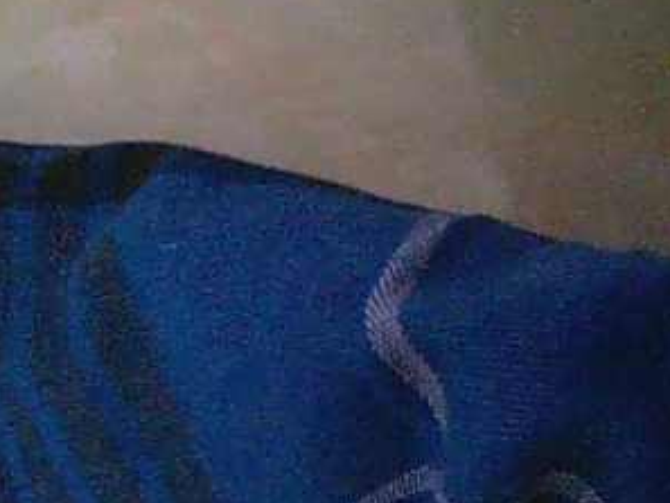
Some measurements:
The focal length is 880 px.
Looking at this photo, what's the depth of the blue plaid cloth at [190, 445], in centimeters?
Around 10.5 centimeters
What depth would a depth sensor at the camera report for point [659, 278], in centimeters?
Around 9.1 centimeters
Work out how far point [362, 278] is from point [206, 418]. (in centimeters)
Around 2.5 centimeters
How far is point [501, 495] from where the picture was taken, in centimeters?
Around 8.2 centimeters
